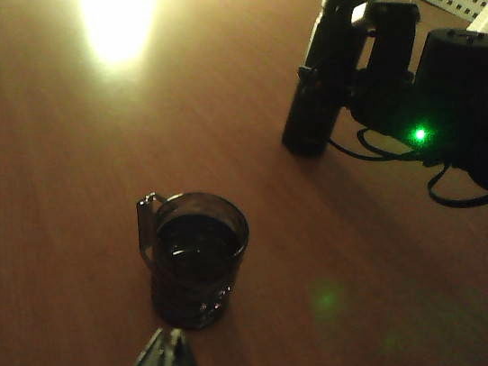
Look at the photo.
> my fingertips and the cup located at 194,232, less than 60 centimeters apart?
Yes
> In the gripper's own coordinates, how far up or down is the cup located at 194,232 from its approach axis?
12.8 centimeters down
